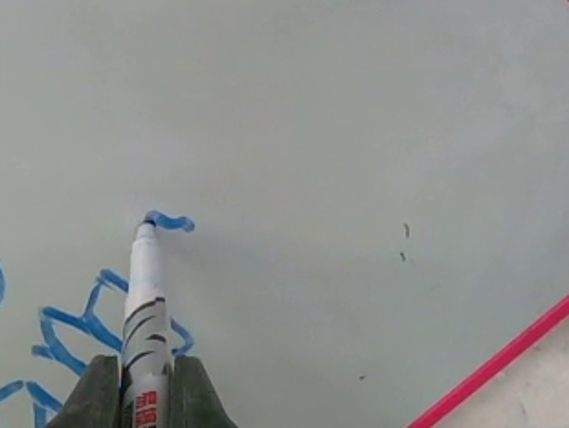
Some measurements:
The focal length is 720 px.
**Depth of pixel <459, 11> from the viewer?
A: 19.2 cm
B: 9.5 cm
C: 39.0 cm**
A

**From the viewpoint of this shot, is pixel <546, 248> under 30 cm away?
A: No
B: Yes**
B

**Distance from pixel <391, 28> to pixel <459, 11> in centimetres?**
1.8 cm.

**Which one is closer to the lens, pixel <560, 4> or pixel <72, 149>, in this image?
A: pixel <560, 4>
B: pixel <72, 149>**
B

